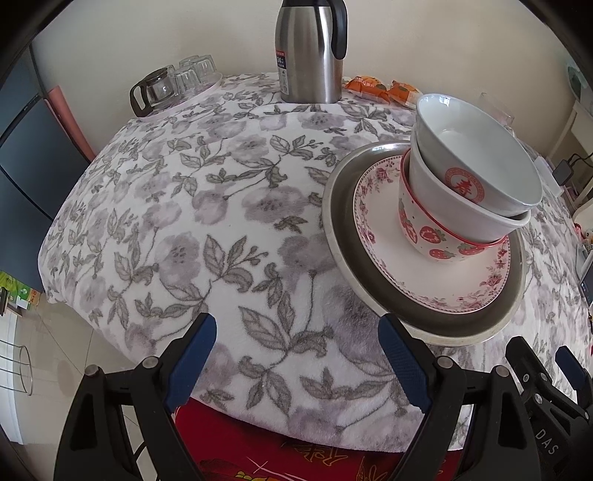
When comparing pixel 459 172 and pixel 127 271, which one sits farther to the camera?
pixel 127 271

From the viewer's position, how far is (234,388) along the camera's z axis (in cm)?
18.1

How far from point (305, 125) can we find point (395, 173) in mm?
193

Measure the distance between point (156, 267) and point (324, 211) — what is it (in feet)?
0.68

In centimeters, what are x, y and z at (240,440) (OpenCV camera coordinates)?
(-5.3, 17.9, 16.0)

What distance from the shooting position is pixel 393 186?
22.8cm

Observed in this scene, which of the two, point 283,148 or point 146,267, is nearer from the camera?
point 146,267

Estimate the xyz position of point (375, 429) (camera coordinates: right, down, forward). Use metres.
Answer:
(0.074, 0.161, 0.155)

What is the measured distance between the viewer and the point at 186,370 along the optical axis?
74 mm

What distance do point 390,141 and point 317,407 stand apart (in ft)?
0.96

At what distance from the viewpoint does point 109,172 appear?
0.34m

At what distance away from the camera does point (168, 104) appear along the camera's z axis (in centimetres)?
42.8

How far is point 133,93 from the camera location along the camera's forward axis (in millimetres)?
354

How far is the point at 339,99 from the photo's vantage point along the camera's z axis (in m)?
0.38

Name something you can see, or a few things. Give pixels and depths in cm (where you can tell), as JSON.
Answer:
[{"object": "strawberry bowl", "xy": [426, 232], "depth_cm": 15.3}, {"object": "metal plate", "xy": [341, 236], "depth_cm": 18.0}, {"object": "steel thermos jug", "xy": [309, 51]}, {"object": "flower-rimmed plate", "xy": [385, 241], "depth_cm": 20.1}, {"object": "top bowl", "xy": [481, 155]}]

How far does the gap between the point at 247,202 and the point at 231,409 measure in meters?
0.23

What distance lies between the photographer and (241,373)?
0.19 metres

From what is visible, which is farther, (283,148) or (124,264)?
(283,148)
